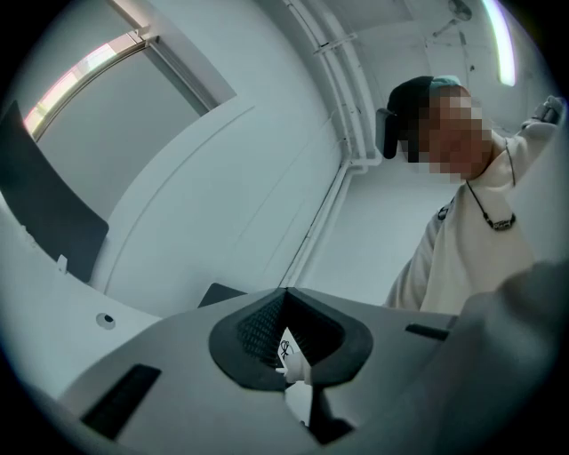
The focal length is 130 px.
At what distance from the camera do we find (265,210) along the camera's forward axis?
84.4cm

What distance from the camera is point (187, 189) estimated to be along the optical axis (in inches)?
19.30

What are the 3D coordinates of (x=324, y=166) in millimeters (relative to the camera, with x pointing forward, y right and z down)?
(1320, 416, -604)

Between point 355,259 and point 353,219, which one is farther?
point 353,219

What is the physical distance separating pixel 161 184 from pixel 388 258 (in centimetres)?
158.0

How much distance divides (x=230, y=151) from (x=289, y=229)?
67.7 centimetres

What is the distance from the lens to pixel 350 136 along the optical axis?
4.650 feet

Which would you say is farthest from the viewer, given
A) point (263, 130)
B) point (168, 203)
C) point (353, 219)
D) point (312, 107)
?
point (353, 219)

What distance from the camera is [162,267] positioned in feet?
1.459

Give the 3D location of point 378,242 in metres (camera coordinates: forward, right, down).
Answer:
(1.120, 0.890, 0.174)

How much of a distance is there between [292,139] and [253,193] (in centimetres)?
53.6

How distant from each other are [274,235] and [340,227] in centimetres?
82.9

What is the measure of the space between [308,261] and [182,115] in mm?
1397

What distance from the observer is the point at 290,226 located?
1.048 m

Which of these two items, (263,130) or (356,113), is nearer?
(263,130)

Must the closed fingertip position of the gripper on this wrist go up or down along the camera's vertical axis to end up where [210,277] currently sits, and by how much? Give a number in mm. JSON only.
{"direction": "down", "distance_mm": 228}

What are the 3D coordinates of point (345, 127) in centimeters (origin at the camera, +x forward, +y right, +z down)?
(133.1, 73.2, -116.2)

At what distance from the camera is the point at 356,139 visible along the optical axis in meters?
1.353

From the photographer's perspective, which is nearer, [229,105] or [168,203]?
[168,203]

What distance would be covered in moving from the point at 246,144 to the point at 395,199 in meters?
1.593

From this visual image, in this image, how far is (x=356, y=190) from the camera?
1.592 m

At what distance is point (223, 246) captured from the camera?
66.6cm

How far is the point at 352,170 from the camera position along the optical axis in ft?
5.524

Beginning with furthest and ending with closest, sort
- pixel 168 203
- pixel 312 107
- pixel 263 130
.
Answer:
pixel 312 107 > pixel 263 130 > pixel 168 203

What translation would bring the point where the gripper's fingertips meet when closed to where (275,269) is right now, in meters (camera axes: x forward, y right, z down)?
(0.883, -0.079, 0.297)

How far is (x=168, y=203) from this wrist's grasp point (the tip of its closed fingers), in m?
0.596

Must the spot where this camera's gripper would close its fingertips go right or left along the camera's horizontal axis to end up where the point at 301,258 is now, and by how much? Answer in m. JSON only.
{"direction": "right", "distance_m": 0.137}
